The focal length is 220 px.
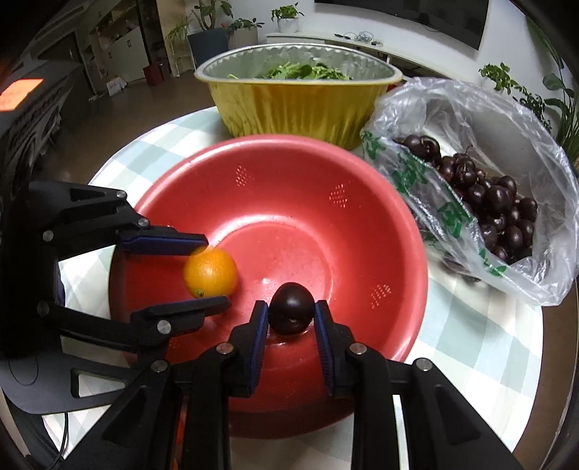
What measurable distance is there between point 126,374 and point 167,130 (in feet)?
1.207

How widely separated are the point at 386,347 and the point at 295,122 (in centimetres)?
19.5

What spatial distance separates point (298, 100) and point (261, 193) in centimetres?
8.9

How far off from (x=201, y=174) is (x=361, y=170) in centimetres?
12.2

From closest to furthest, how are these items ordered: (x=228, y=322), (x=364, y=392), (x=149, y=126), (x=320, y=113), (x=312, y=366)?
(x=364, y=392) → (x=312, y=366) → (x=228, y=322) → (x=320, y=113) → (x=149, y=126)

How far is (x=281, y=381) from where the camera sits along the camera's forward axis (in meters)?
0.114

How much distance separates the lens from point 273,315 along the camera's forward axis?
0.120 m

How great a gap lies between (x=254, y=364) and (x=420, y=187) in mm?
167

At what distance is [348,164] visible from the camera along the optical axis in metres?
0.149

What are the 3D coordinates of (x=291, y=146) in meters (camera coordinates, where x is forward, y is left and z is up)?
(0.160, -0.002, 0.081)

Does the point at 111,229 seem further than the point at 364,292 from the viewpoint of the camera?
No

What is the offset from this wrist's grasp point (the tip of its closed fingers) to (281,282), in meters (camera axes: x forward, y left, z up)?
(0.037, 0.008, 0.012)

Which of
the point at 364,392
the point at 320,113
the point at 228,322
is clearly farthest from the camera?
the point at 320,113

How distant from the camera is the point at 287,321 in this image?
116 millimetres

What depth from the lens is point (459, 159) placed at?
0.661 ft

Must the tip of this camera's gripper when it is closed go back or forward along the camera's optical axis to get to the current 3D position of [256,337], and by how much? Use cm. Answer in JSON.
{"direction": "back", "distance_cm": 4.1}

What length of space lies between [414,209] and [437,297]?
0.078 m

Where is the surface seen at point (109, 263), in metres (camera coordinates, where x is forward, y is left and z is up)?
(0.176, 0.191, -0.013)

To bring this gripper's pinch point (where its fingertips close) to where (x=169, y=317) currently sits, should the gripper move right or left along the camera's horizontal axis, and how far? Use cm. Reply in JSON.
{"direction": "left", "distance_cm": 6.1}

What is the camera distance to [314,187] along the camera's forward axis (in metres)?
0.172

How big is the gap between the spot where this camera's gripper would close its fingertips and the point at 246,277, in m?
0.055

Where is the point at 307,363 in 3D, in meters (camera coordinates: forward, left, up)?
(0.128, -0.011, -0.072)

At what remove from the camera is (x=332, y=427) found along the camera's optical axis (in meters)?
0.114

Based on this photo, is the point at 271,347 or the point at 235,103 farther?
the point at 235,103

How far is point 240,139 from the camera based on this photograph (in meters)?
0.163

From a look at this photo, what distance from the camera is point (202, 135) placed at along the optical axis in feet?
0.878
